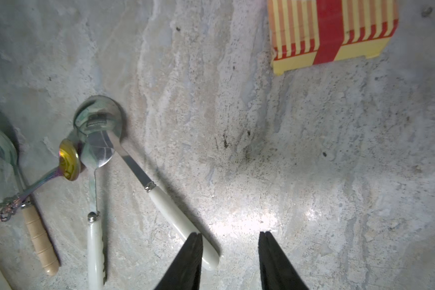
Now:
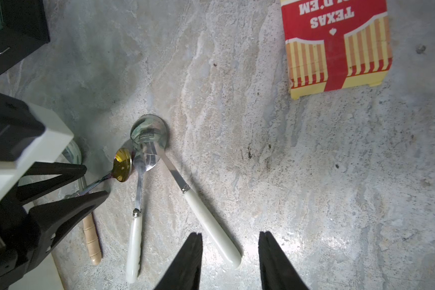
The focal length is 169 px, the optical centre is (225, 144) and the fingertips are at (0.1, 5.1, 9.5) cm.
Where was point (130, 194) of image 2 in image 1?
[85, 194]
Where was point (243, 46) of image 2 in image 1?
[213, 4]
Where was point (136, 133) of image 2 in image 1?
[83, 120]
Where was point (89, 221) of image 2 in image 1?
[37, 228]
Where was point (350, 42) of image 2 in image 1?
out of view
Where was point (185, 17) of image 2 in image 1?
out of view
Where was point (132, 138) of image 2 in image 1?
[77, 126]
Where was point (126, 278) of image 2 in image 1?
[89, 287]
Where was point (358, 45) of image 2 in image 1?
[358, 1]
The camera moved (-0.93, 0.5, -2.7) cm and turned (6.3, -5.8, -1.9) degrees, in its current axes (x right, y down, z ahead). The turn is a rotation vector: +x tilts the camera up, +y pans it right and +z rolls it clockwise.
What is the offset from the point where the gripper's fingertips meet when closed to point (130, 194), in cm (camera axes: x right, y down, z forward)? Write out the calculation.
Match in image 1: (85, 194)
Lens distortion: small
Corrected for the turn = (85, 194) rotated by (-6.3, 5.8, 1.9) degrees = (106, 206)
Parallax in x = 106 − 130 = -24 px
Pixels from centre = 106 − 225 = -119 px
Depth = (focal length × move right − pixels from centre × move ahead) ÷ parallax = (169 × (-0.93) − (-119) × (-2.7)) ÷ (-24) = (-157.17 − 321.3) ÷ (-24) = -478.47 ÷ (-24) = 19.9 cm
Right of the camera ≈ -11.3 cm
Down from the camera ≈ 5.4 cm
From the fingertips = (right, down, depth) − fingertips = (-11.3, 5.4, 19.9) − (0.1, 5.1, 9.5) = (-11.4, 0.3, 10.4) cm
Is that point where the fingertips would close? no
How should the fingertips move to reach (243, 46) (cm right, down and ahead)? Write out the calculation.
Match in image 1: (213, 4)
Lens distortion: small
Corrected for the turn = (213, 4) rotated by (-6.3, 5.8, 1.9) degrees = (234, 33)
Parallax in y = 33 − 46 = -13 px
Pixels from centre = 33 − 144 = -111 px
Depth = (focal length × move down − pixels from centre × move ahead) ÷ parallax = (169 × 0.5 − (-111) × (-2.7)) ÷ (-13) = (84.5 − 299.7) ÷ (-13) = -215.2 ÷ (-13) = 16.6 cm
Right of the camera ≈ 1.7 cm
Down from the camera ≈ -9.0 cm
From the fingertips = (right, down, depth) − fingertips = (1.7, -9.0, 16.6) − (0.1, 5.1, 9.5) = (1.6, -14.1, 7.1) cm
Is that point where the fingertips would close? no
